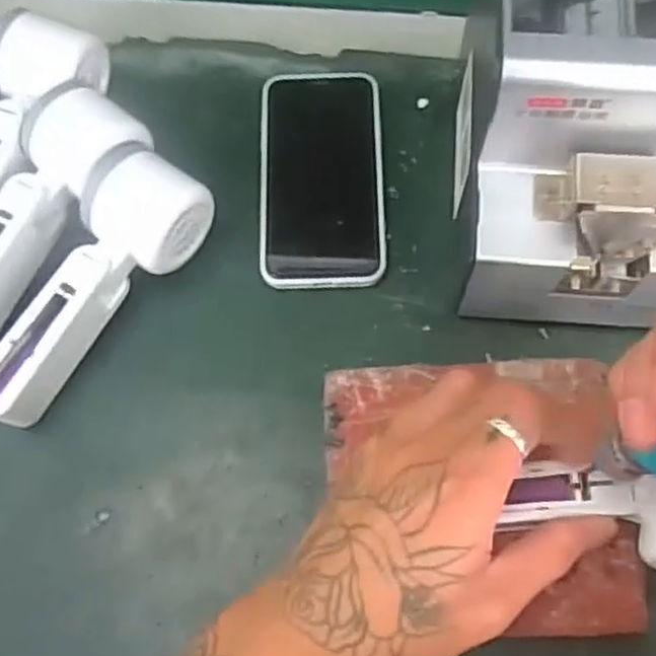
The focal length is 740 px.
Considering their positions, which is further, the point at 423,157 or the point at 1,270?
the point at 423,157

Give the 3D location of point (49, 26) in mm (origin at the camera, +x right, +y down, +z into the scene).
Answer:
(-168, -182, 448)

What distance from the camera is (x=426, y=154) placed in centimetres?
46.7

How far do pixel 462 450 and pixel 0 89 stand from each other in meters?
0.354

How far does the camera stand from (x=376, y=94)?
47.1 centimetres

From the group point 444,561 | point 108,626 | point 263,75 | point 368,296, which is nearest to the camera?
point 444,561

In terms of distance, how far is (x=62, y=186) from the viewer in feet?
1.405

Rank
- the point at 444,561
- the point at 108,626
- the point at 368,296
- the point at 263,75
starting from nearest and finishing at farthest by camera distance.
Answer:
the point at 444,561 < the point at 108,626 < the point at 368,296 < the point at 263,75

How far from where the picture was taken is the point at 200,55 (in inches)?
19.22

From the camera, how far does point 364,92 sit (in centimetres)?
47.1

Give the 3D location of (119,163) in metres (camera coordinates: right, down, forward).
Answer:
(-0.114, -0.090, 0.404)

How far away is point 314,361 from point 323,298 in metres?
0.038

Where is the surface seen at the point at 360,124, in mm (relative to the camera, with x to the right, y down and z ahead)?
(21, -129, 465)

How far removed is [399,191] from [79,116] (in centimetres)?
19.5

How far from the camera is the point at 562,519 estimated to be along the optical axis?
309mm

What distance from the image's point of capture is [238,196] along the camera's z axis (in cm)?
44.8

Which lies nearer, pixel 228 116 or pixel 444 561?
pixel 444 561

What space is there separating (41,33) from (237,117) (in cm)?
12.5

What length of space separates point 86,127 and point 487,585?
32.9 centimetres

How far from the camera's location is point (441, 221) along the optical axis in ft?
1.476

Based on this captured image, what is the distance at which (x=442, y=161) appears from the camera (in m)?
0.464

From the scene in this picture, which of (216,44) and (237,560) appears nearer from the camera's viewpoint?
(237,560)

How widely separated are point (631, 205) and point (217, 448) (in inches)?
9.67
